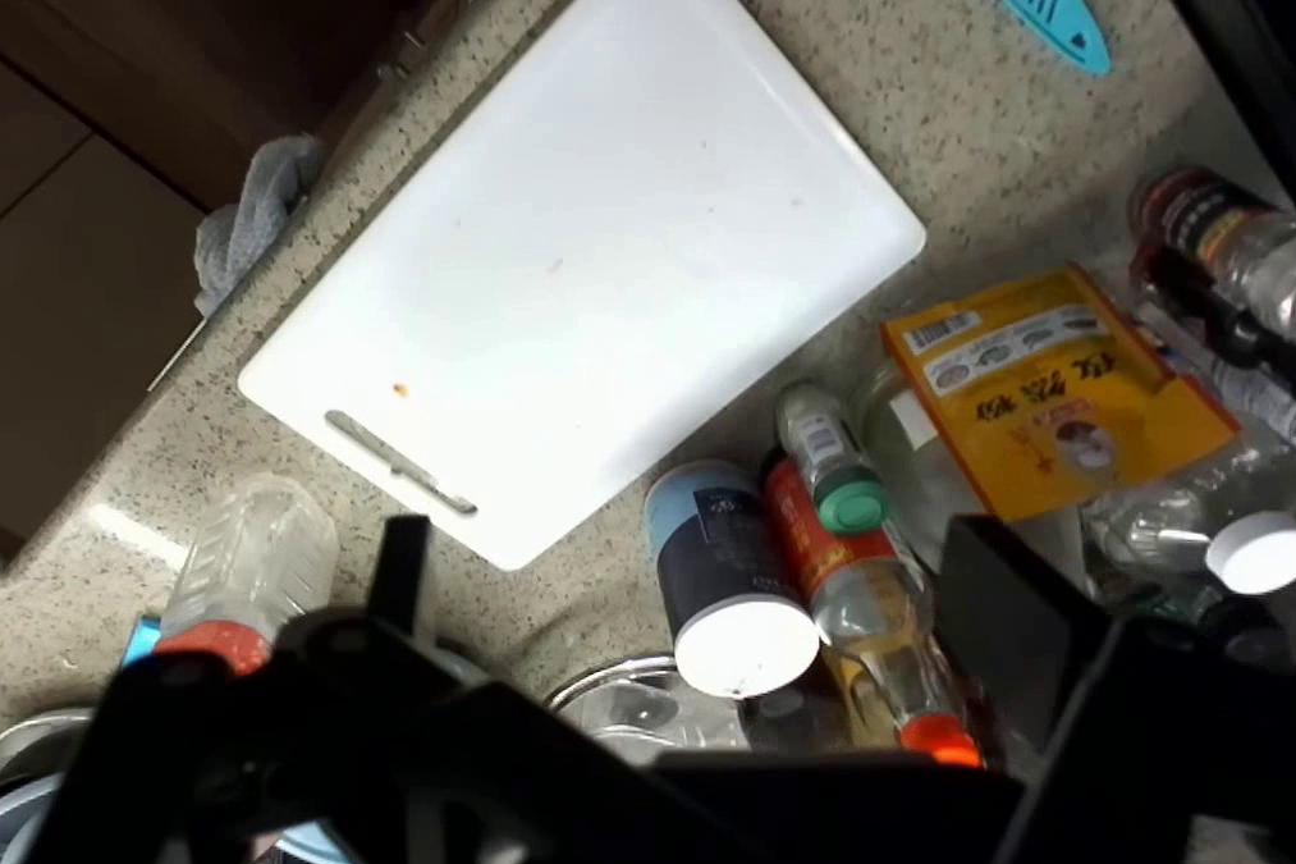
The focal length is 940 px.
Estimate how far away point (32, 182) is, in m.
1.088
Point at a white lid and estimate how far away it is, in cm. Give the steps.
Pixel: (747, 644)
Edge pixels: (680, 673), (810, 621)
Apparent size = sqrt((810 - 680)^2 + (673 - 621)^2) = 140 px
Actual size: about 8.5 cm
Depth = focal length * actual size / apparent size = 940 * 8.5 / 140 = 57.1 cm
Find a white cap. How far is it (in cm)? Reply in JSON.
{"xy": [1264, 548], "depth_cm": 44.5}
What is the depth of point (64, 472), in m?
0.845
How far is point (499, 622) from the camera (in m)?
0.754
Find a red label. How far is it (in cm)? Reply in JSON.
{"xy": [815, 552], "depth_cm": 57.3}
